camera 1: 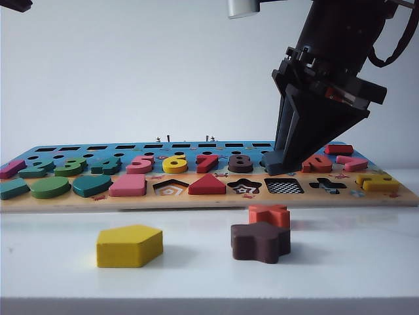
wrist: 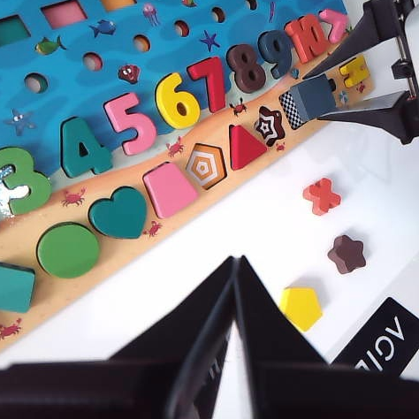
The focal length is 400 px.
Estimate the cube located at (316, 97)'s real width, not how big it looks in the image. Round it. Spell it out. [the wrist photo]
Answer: four centimetres
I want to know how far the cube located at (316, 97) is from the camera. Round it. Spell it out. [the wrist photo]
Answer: thirty-four centimetres
